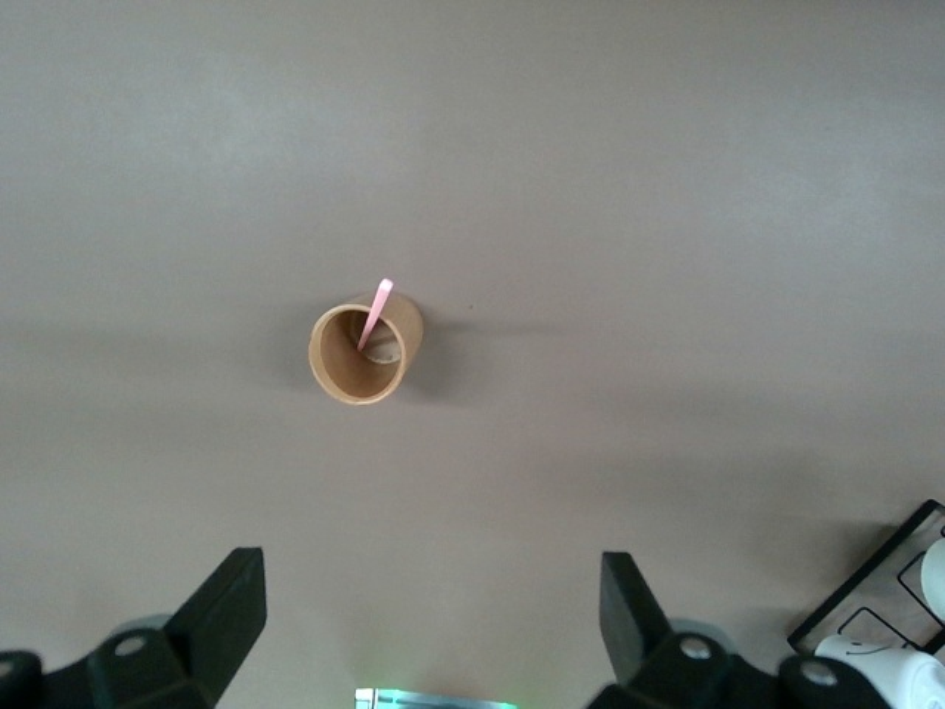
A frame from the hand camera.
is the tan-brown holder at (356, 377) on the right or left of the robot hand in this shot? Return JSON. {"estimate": "left"}
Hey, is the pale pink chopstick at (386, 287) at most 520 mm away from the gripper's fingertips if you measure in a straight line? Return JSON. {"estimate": true}
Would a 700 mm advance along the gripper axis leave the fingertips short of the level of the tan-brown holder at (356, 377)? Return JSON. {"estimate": false}
